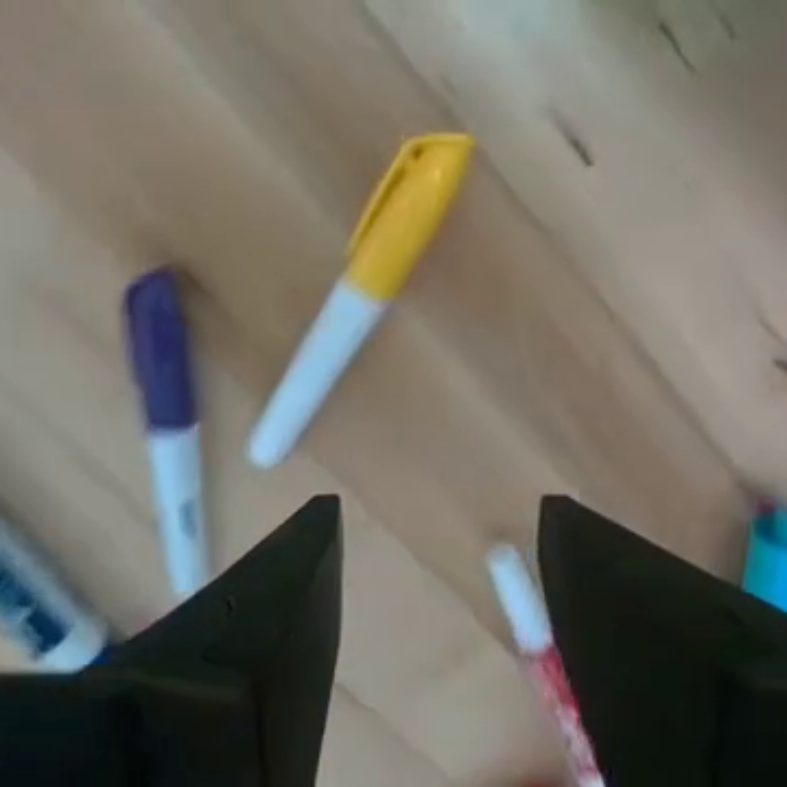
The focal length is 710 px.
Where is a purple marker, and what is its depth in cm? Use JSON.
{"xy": [167, 403], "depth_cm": 16.4}
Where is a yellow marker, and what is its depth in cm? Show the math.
Position in the image: (363, 291)
Endpoints: (254, 463), (453, 131)
Apparent size = √((453 − 254)² + (463 − 131)²) = 387 px
Actual size ≈ 8.9 cm
Distance from the camera = focal length × actual size / apparent size = 710 × 8.9 / 387 = 16.3 cm
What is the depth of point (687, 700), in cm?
6.4
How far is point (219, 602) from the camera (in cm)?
7.1
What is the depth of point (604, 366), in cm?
16.9
